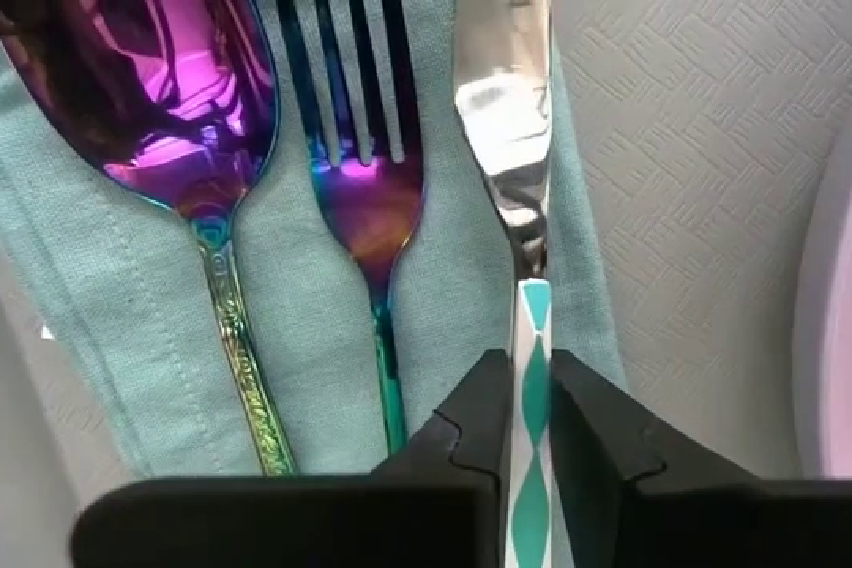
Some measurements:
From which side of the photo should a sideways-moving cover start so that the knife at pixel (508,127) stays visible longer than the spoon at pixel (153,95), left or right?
left
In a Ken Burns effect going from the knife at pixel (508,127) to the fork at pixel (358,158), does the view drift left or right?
left
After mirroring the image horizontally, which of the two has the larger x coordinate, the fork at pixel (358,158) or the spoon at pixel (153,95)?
the spoon
